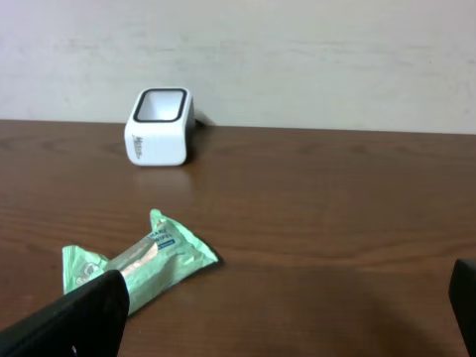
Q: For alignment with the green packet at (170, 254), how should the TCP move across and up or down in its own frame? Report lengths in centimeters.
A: 10 cm to the left, 10 cm down
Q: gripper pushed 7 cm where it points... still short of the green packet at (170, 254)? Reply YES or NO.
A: YES
